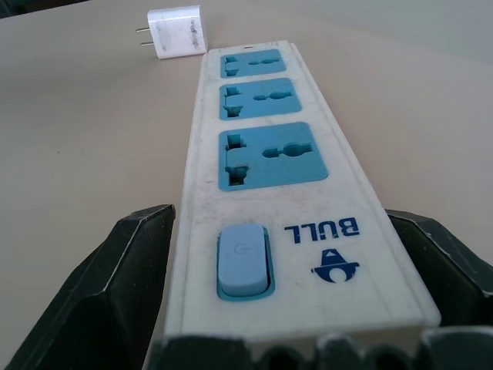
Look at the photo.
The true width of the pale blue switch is 0.011 m.
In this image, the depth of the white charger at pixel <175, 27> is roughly 0.247 m.
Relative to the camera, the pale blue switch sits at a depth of 0.069 m.
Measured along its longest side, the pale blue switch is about 0.017 m.
